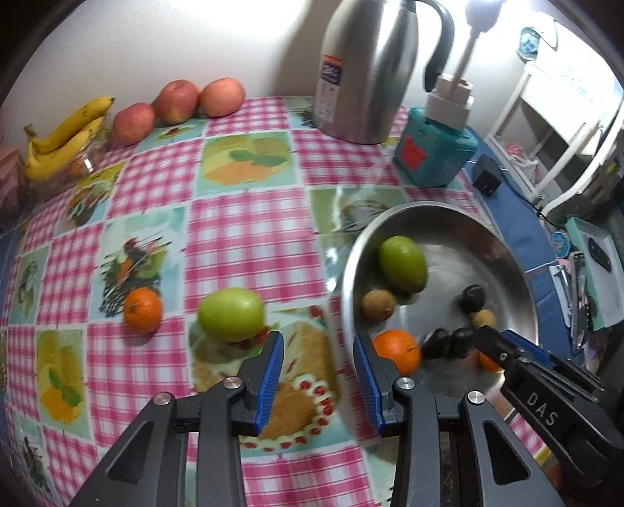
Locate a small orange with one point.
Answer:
[142,310]

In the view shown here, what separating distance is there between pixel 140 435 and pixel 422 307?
0.223 metres

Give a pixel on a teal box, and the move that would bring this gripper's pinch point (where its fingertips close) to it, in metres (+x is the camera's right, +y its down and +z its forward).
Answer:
(437, 148), offset (0.135, -0.176, 0.085)

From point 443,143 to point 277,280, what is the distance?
0.227 metres

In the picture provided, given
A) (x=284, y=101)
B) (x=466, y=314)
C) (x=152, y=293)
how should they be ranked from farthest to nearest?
(x=284, y=101)
(x=466, y=314)
(x=152, y=293)

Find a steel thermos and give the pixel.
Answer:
[363,66]

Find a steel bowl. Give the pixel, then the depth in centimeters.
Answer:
(511, 265), 21.1 centimeters

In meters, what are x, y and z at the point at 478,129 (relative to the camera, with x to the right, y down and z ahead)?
(0.431, -0.386, 0.438)

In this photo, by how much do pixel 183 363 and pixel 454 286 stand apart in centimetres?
26.5

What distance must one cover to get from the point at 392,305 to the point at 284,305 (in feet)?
0.285

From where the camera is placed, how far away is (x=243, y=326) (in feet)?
0.496

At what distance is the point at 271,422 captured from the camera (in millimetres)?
153

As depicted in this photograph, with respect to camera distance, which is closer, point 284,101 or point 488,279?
point 488,279

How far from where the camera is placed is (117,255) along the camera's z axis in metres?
0.189

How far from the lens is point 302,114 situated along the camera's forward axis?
322 mm

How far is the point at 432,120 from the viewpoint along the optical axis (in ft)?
0.677

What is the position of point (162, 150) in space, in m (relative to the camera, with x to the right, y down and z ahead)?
(-0.219, -0.177, 0.255)

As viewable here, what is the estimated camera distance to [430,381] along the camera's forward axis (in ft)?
0.586

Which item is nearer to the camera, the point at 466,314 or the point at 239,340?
the point at 239,340

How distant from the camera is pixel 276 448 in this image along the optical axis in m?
0.144

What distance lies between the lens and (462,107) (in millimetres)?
168

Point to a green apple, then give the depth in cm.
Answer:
(231, 314), 14.9 cm
